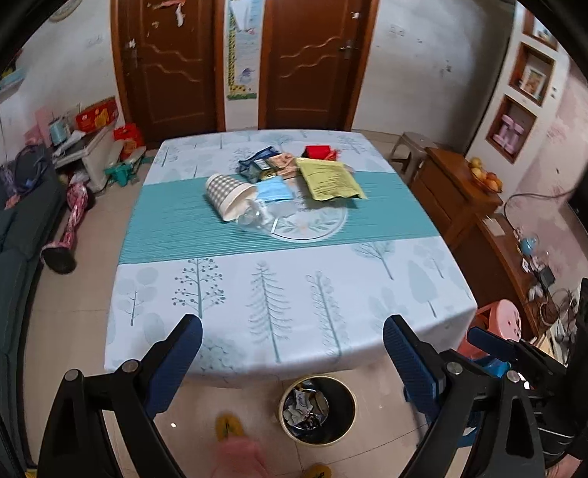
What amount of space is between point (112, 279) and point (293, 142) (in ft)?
3.760

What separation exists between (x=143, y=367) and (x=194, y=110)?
2.340 m

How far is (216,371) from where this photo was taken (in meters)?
0.264

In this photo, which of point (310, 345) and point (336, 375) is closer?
point (310, 345)

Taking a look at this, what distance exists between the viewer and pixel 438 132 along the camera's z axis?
7.831 feet

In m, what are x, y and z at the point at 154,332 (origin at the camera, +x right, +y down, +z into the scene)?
(-0.204, 0.133, 0.282)

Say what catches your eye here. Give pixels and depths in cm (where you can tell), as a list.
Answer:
- checked paper cup (227, 194): 40.6 cm
- tabletop (291, 293): 35.0 cm
- crumpled clear plastic bottle (254, 219)
- blue face mask (277, 190): 47.3 cm
- yellow-green packet (329, 179): 47.3 cm
- trash bin (316, 409): 72.0 cm

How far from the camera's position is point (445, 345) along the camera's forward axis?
44.3cm

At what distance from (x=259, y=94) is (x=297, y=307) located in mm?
1969

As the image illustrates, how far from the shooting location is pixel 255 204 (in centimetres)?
40.6

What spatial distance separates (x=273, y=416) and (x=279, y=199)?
0.793 m

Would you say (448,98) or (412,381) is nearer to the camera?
(412,381)

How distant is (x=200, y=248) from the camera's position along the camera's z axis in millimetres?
388

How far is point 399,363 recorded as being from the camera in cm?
8.9

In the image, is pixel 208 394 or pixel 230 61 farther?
pixel 230 61

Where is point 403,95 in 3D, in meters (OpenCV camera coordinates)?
(1.140, -1.517, 1.963)

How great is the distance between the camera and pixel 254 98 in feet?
5.788

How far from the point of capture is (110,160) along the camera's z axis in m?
1.378
